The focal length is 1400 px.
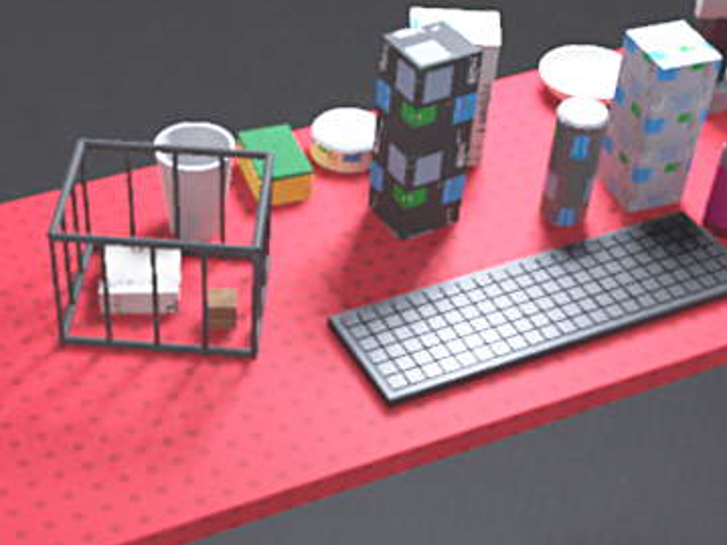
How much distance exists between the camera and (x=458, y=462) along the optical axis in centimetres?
249.7

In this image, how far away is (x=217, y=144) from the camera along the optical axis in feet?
4.90

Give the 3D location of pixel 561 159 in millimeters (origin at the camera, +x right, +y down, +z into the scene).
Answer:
(206, -117, 1505)

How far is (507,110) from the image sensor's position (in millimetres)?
1728

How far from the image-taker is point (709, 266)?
1494mm

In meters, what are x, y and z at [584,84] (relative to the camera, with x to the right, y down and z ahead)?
(0.268, -0.229, 1.775)

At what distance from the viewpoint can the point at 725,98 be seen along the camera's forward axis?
1.73 m

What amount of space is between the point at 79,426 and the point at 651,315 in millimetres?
578

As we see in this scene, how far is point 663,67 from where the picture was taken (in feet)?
4.82

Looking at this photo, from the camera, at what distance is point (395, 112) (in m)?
1.45

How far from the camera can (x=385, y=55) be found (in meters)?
1.44

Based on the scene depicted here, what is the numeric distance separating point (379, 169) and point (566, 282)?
231 mm

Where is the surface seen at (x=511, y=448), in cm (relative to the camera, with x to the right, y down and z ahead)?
(26.4, 31.6, 253.3)

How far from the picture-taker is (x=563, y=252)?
1498mm
